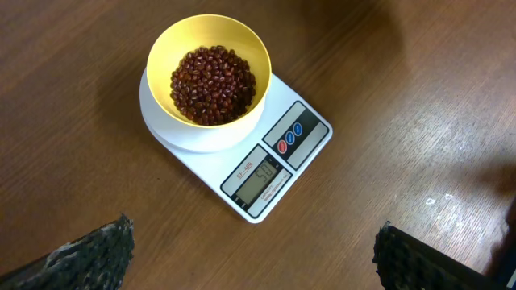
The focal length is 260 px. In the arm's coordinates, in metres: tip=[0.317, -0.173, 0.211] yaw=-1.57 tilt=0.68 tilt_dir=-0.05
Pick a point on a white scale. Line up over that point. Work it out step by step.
White scale: at (256, 163)
Spot straight below the gripper: (249, 215)
Offset right in the image: about 0.008 m
Offset up in the image: about 0.058 m
Image right, in the arm's axes = (cos(yaw), sin(yaw)) = (cos(-1.57), sin(-1.57)) = (0.001, -1.000)
Image up, in the arm's axes = (-sin(yaw), cos(yaw)) = (1.000, 0.001)
Move = offset right * image right + offset up * image up = 0.008 * (0.001, -1.000) + 0.058 * (1.000, 0.001) = (0.058, -0.008) m
Goal = tip + move = (0.317, -0.173) + (0.058, -0.008) = (0.375, -0.181) m
Distance to move = sqrt(0.058^2 + (-0.008)^2) = 0.059 m
Lined up before moving (within 0.02 m)? 0.059 >= 0.02, so no
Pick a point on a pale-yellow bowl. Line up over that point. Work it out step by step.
Pale-yellow bowl: at (206, 31)
Spot straight below the gripper: (249, 215)
Offset right in the image: about -0.049 m
Offset up in the image: about 0.193 m
Image right, in the arm's axes = (cos(yaw), sin(yaw)) = (cos(-1.57), sin(-1.57)) = (0.001, -1.000)
Image up, in the arm's axes = (-sin(yaw), cos(yaw)) = (1.000, 0.001)
Move = offset right * image right + offset up * image up = -0.049 * (0.001, -1.000) + 0.193 * (1.000, 0.001) = (0.193, 0.049) m
Goal = tip + move = (0.317, -0.173) + (0.193, 0.049) = (0.510, -0.124) m
Distance to move = sqrt(0.193^2 + 0.049^2) = 0.199 m
Lined up before moving (within 0.02 m)? 0.199 >= 0.02, so no
